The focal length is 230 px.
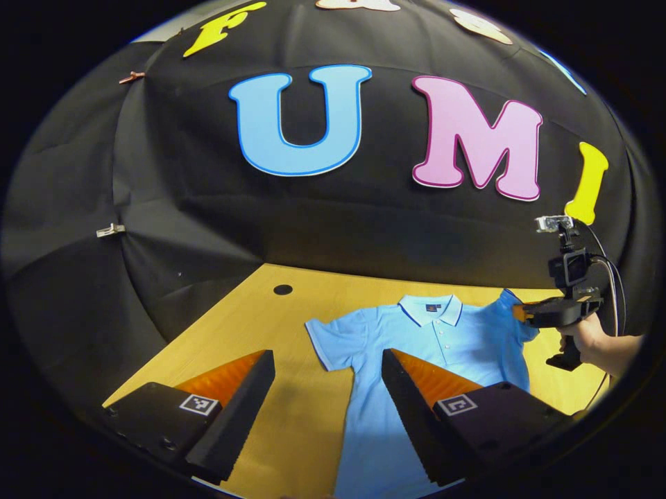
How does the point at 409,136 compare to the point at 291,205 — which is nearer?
the point at 409,136

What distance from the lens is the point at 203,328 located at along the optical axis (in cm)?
41.3

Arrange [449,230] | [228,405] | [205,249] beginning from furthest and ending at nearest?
1. [205,249]
2. [449,230]
3. [228,405]

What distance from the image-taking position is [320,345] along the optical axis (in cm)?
38.7

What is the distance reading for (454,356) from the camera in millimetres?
333

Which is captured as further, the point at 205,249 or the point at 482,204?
the point at 205,249

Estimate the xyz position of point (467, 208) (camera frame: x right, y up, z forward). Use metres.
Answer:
(0.301, 0.105, 0.430)

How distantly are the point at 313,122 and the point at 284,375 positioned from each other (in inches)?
21.59

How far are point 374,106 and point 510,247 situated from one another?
503mm

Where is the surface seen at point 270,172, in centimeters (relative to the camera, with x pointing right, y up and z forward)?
(-14.2, 20.1, 47.3)

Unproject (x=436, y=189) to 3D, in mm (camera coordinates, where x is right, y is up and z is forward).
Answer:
(219, 146, 425)

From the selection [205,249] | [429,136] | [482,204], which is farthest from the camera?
[205,249]

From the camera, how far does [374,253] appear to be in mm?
572

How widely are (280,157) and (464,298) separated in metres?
0.601

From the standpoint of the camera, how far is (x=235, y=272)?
0.689 meters

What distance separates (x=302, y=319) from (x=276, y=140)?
452 mm

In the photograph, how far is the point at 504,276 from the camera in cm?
50.2

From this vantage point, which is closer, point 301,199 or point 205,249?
point 301,199

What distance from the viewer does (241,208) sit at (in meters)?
0.559

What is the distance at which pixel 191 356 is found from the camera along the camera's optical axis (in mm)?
322

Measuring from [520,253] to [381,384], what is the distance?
0.514 metres

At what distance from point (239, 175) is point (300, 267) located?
13.95 inches

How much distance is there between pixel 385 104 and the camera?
356mm
